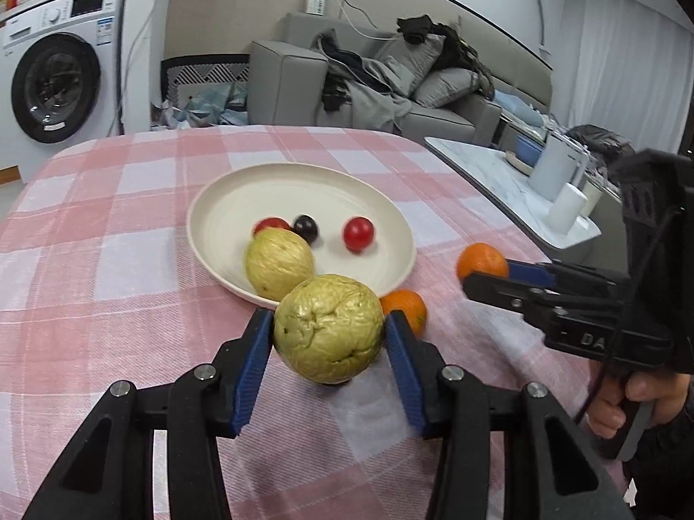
Q: Set the gripper width for the larger yellow fruit near (x=327, y=333): how wide is it (mm)?
A: 43
Q: How far away from the viewer does the cream plate near (x=226, y=210) sit (mm)?
A: 266
Q: What's the camera's distance to the orange near (x=407, y=301) (mm)?
A: 184
